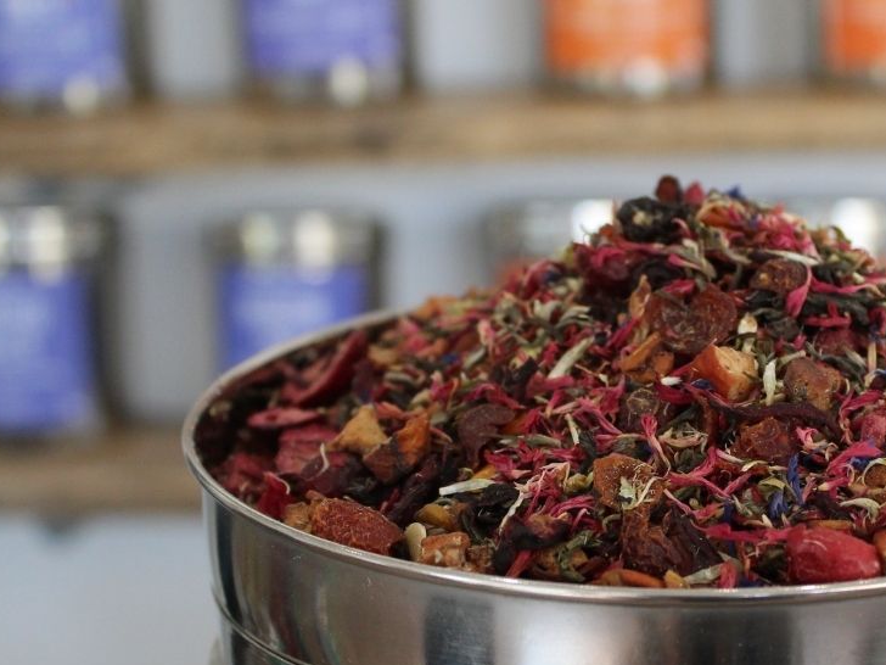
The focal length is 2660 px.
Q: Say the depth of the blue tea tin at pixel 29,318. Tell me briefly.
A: The blue tea tin at pixel 29,318 has a depth from the camera of 125.2 cm.
